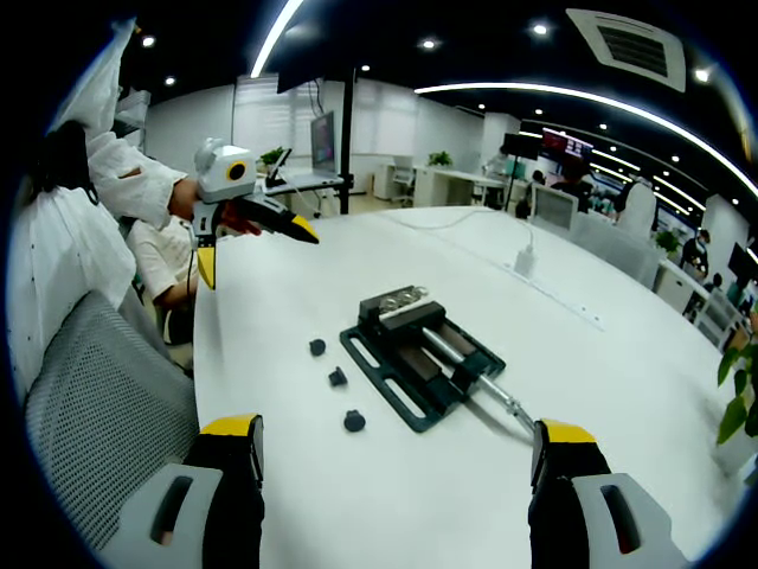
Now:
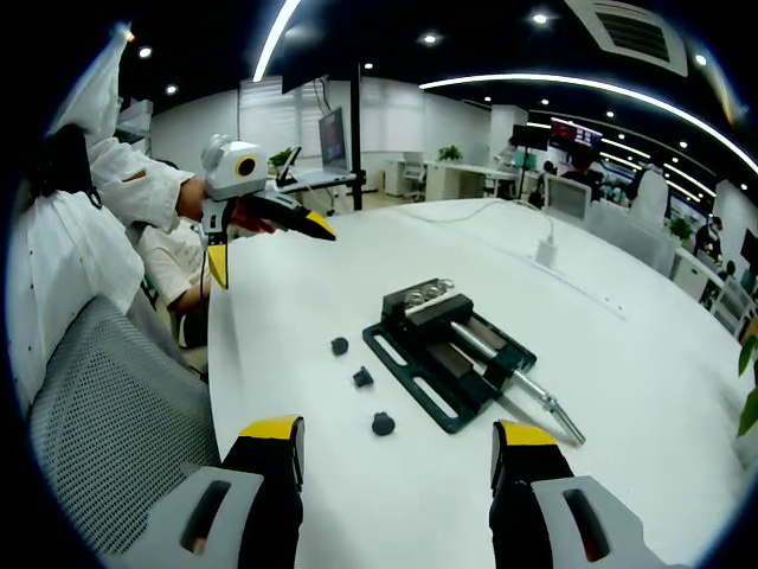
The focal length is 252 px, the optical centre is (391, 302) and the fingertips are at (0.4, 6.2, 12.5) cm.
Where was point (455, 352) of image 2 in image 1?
[425, 356]
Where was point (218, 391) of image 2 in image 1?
[202, 387]
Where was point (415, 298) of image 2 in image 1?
[389, 304]
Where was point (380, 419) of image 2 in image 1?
[352, 416]
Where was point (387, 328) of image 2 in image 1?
[363, 332]
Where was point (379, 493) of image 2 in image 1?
[348, 486]
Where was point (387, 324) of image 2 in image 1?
[363, 327]
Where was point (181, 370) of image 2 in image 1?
[168, 365]
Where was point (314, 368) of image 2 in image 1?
[292, 367]
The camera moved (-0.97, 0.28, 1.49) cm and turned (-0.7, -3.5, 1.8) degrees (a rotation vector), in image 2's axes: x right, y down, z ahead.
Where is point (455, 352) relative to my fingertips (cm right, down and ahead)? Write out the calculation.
In image 1: (425, 356)
Lens distortion: too large to triangulate
Estimated depth ~ 22.6 cm
Right of the camera ~ 5.9 cm
Down from the camera ~ 4.7 cm
From the fingertips = (right, down, depth) - fingertips = (5.9, 4.7, 22.6) - (0.4, 6.2, 12.5) = (5.5, -1.5, 10.1) cm
Is that point where the fingertips would close? no
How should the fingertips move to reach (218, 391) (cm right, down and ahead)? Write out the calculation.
In image 1: (202, 387)
Lens distortion: too large to triangulate
Estimated depth ~ 20.0 cm
Right of the camera ~ -17.6 cm
Down from the camera ~ 9.1 cm
From the fingertips = (right, down, depth) - fingertips = (-17.6, 9.1, 20.0) - (0.4, 6.2, 12.5) = (-18.0, 2.9, 7.5) cm
Is that point where the fingertips would close? no
